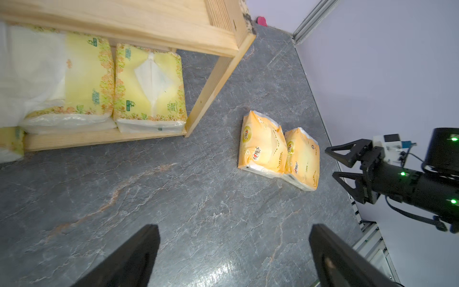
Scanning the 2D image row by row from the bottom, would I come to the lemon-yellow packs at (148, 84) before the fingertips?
no

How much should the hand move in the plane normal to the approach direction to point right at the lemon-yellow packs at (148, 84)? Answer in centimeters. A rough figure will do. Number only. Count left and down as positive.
(12, -5)

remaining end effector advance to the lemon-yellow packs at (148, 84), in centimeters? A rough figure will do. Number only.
19

